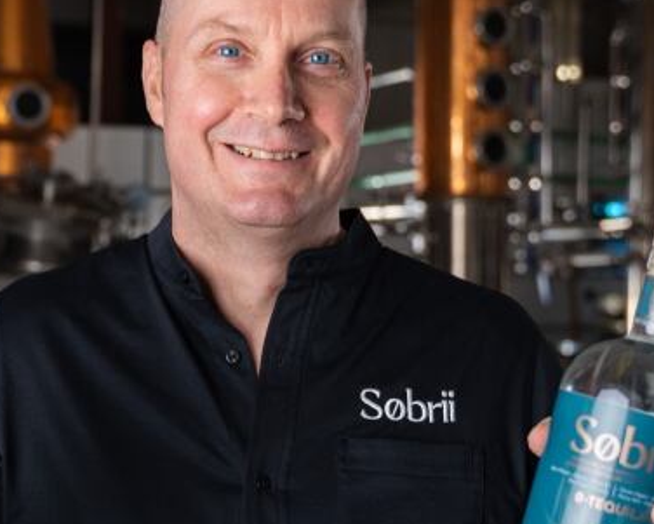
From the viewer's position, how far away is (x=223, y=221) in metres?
1.32

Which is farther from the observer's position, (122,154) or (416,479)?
(122,154)

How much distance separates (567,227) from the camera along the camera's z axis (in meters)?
4.29

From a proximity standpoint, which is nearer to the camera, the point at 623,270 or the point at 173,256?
the point at 173,256

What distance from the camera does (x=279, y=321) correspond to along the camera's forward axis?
4.30 ft

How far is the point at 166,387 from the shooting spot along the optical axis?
4.27 feet

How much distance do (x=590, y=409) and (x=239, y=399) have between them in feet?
1.36

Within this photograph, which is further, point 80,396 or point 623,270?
point 623,270

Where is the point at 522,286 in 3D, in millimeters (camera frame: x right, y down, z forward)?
(866, 108, 6107)

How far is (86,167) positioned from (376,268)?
13.6 ft

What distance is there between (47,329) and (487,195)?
243 cm

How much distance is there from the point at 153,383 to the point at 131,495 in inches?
4.4

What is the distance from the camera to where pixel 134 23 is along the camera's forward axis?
26.0ft

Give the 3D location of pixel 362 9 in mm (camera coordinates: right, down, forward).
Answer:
(36, -254, 1373)

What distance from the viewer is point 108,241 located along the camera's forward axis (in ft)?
12.3

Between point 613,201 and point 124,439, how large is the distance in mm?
3337

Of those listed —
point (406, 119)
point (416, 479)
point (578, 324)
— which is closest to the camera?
point (416, 479)

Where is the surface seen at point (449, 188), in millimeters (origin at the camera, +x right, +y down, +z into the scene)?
(325, -194, 3645)

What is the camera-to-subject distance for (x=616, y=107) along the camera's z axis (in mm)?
4337

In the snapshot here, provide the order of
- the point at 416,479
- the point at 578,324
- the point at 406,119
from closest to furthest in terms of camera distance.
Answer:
the point at 416,479, the point at 578,324, the point at 406,119

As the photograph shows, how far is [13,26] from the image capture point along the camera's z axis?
12.3 ft

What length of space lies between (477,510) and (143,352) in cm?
35

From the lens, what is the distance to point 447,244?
3667 millimetres
